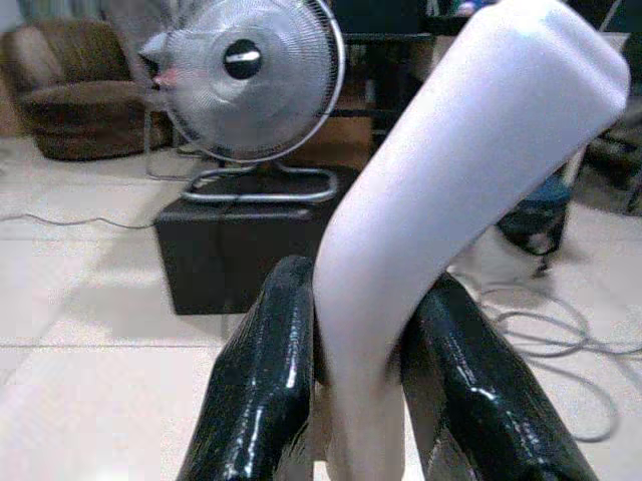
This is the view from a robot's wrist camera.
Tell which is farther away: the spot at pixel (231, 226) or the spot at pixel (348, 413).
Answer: The spot at pixel (231, 226).
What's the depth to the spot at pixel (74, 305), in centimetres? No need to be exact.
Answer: Roughly 106 cm.
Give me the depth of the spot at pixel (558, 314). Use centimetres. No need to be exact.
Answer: Roughly 106 cm.
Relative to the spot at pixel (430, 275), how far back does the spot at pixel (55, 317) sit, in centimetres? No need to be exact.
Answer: Roughly 95 cm.
